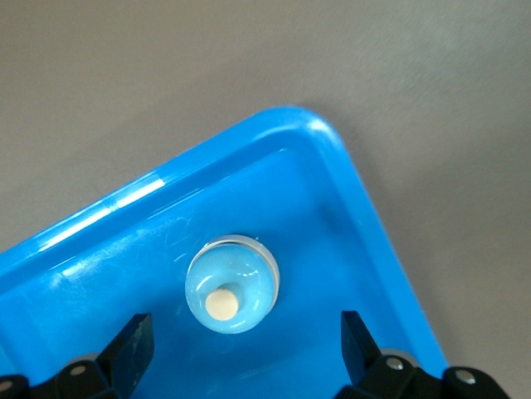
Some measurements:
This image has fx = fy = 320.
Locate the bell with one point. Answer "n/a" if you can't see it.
[231, 285]

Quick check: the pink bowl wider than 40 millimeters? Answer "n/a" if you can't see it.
n/a

